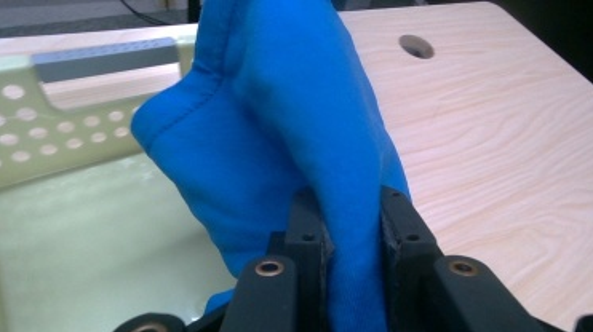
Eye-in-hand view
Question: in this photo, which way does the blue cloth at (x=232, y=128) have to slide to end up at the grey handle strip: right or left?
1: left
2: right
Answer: 1

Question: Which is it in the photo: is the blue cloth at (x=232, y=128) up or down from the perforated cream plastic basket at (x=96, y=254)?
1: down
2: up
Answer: 2

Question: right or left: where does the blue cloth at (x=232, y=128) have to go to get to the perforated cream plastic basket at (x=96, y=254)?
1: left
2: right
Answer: 1

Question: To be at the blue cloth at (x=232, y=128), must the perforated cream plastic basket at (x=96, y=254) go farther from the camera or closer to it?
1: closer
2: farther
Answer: 1

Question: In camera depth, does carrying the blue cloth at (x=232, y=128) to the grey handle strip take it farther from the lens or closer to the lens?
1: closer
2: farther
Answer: 2

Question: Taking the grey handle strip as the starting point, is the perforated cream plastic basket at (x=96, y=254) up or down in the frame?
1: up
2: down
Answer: 2

